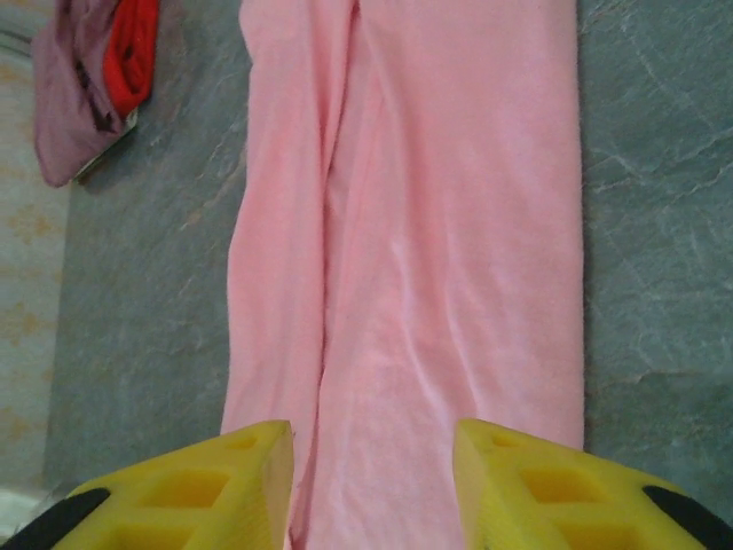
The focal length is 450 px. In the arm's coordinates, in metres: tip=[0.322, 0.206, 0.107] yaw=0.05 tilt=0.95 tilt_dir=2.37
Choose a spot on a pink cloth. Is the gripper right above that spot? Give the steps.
Pink cloth: pixel (406, 254)
Spot straight below the gripper: (547, 404)
Error right in the picture ~ -0.060 m
Error up in the picture ~ 0.063 m
Picture right, in the arm's axes = (cos(yaw), sin(yaw)) = (cos(0.05), sin(0.05)) = (0.999, 0.050)
Picture up, in the arm's axes = (-sin(yaw), cos(yaw)) = (-0.050, 0.999)
Move = error right * picture right + error up * picture up = -0.060 * (0.999, 0.050) + 0.063 * (-0.050, 0.999) = (-0.063, 0.060) m
Target = tip + move = (0.322, 0.206) + (-0.063, 0.060) = (0.259, 0.266) m
Length of the move = sqrt((-0.063)**2 + 0.060**2) = 0.087 m
Lined up (within 0.02 m)? 0.087 >= 0.02, so no
